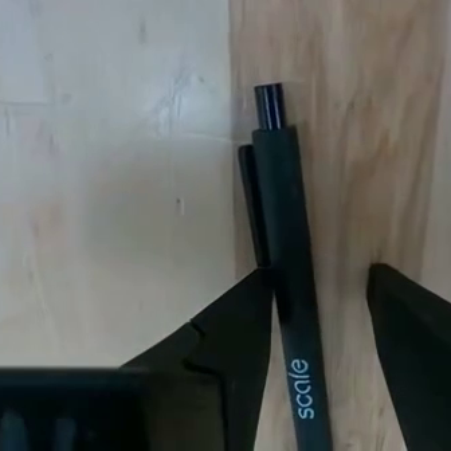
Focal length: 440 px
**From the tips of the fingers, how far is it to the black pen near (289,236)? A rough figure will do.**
about 3 cm

